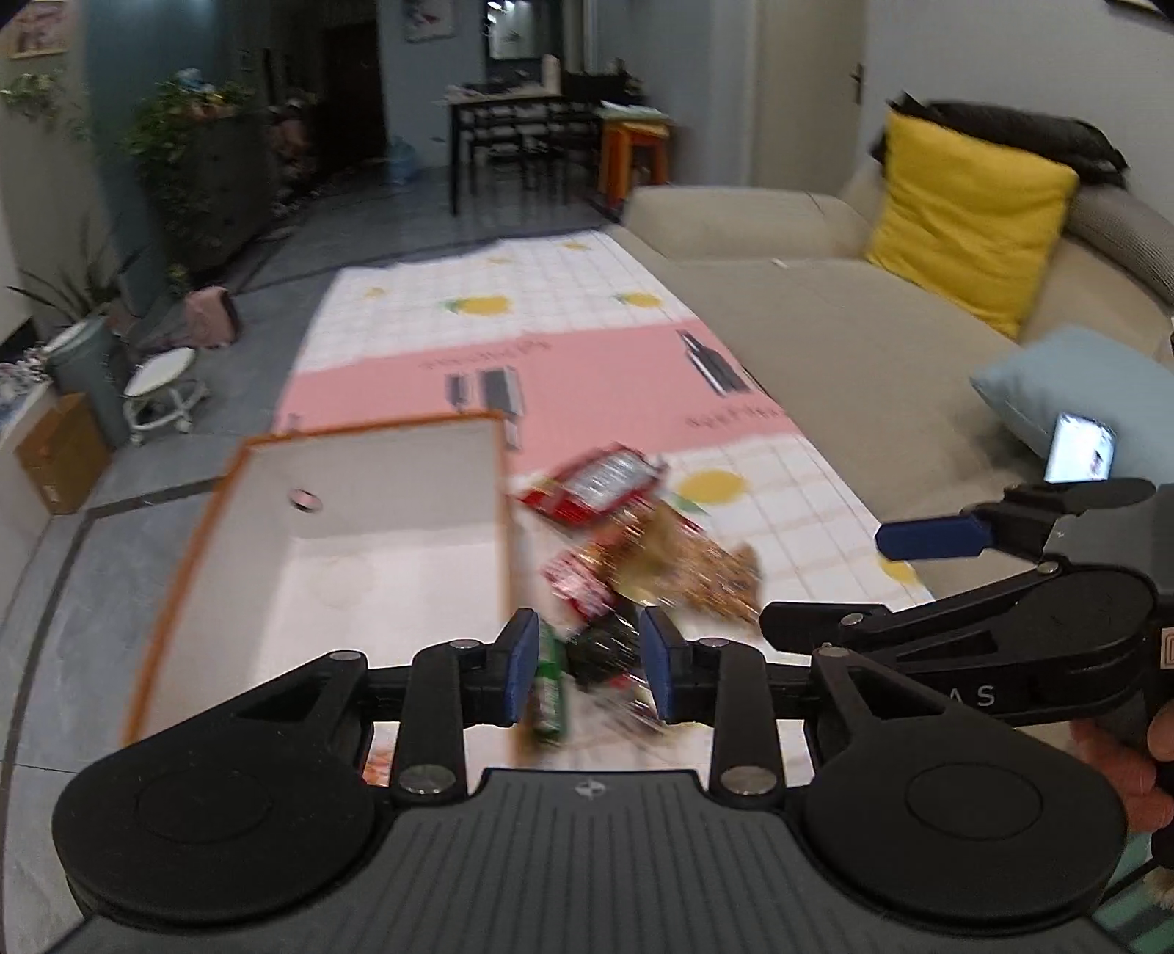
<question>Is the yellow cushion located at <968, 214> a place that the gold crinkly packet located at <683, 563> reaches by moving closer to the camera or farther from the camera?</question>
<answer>farther</answer>
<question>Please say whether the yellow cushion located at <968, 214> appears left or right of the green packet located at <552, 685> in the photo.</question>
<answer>right</answer>
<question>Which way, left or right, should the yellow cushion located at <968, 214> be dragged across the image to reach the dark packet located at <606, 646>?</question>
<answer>left</answer>
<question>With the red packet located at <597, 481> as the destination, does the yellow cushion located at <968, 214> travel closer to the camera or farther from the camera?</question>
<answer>closer</answer>
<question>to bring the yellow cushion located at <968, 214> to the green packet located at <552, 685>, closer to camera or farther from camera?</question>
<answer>closer</answer>
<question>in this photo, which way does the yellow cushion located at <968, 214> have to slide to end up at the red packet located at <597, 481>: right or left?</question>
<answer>left</answer>
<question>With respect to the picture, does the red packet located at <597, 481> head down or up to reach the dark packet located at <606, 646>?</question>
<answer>down</answer>
